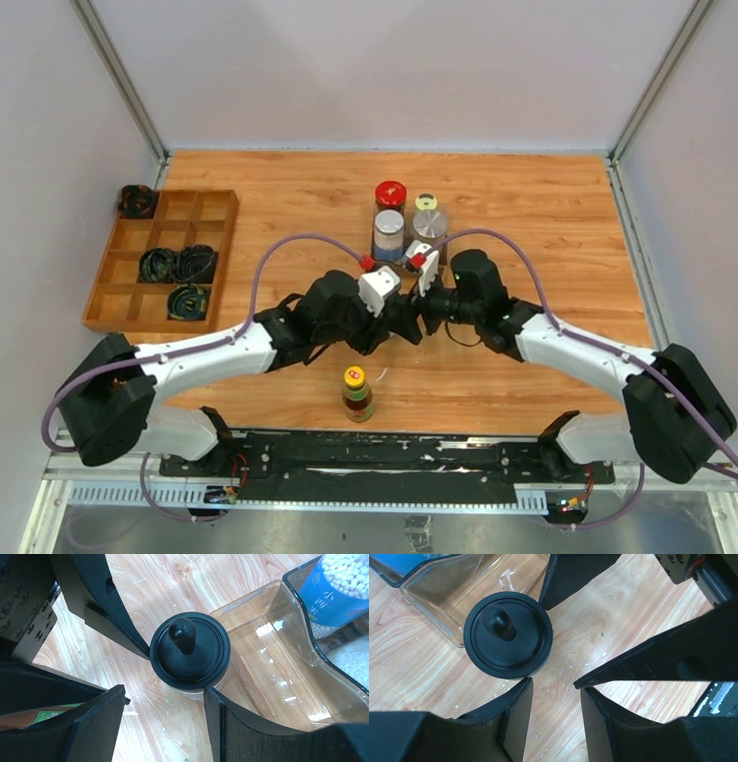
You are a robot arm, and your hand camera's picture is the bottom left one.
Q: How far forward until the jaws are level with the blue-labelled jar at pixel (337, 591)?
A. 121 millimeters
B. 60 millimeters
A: B
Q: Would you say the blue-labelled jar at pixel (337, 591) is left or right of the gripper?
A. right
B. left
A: A
